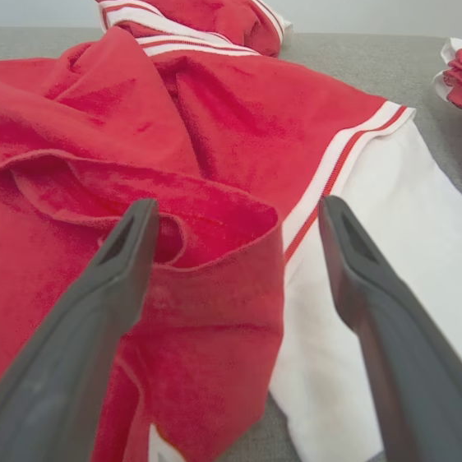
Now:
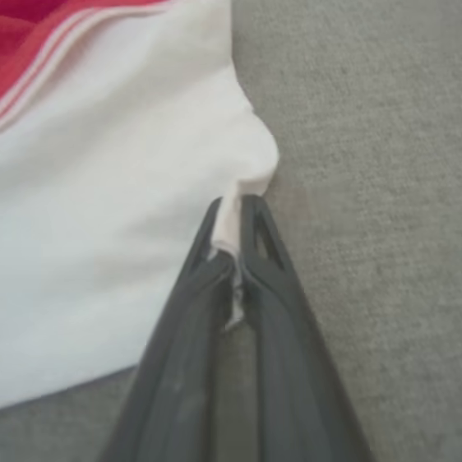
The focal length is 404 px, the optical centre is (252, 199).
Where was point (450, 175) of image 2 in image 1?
hidden
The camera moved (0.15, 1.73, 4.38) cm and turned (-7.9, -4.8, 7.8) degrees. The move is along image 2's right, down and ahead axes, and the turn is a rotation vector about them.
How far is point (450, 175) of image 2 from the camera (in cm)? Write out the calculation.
Match in image 1: hidden, so can't triangulate
Estimated depth: about 11.4 cm
